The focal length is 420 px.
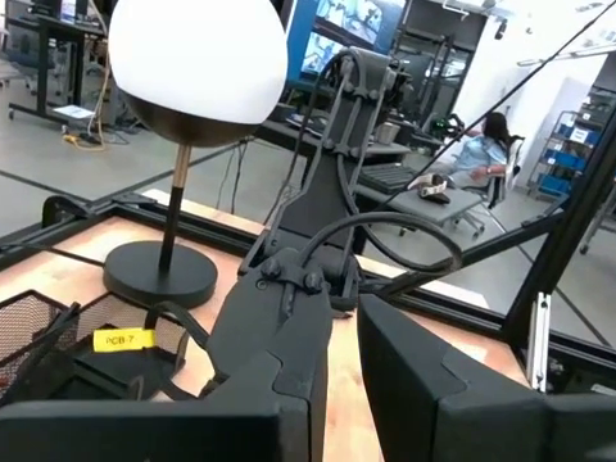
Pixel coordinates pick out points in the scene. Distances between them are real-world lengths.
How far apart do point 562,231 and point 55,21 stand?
459.1cm

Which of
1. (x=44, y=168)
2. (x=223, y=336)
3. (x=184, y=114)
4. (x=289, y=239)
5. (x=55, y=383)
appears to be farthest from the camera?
(x=44, y=168)

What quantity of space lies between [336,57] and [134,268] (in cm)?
37.0

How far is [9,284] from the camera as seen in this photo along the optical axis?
48.7cm

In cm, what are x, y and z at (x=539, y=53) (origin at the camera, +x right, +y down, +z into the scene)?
(256.8, -197.2, 464.1)

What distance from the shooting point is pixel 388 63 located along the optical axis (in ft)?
1.271

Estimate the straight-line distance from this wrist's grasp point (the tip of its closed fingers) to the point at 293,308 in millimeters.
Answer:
116

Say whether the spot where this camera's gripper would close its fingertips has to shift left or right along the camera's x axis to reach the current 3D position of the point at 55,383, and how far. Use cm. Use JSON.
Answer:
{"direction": "left", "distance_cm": 21.6}

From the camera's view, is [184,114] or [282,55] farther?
[282,55]

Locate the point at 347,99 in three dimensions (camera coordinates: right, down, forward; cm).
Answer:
(3.4, -11.5, 36.6)

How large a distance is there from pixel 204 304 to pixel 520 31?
208.35 inches

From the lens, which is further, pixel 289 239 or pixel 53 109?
pixel 53 109

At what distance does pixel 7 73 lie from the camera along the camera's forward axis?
5.024 meters

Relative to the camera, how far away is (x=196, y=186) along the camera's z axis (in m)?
3.532

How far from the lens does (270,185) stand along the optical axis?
396.0cm

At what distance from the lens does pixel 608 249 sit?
528.9 centimetres

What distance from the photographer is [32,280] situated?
0.507m

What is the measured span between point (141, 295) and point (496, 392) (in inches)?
20.34

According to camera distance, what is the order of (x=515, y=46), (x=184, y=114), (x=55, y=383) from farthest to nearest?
1. (x=515, y=46)
2. (x=184, y=114)
3. (x=55, y=383)

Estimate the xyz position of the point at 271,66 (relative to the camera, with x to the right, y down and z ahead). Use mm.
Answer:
(-41, -181, 457)

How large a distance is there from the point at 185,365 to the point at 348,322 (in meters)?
0.263

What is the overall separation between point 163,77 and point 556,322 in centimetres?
340.0

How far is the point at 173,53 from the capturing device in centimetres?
41.4

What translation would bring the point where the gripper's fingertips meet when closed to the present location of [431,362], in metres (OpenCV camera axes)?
(0.012, 0.001, -0.041)

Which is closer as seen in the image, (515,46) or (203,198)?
(203,198)

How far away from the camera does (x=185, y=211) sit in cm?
83.3

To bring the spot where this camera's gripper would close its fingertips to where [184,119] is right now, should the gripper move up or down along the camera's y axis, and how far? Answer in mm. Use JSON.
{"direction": "up", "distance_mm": 137}
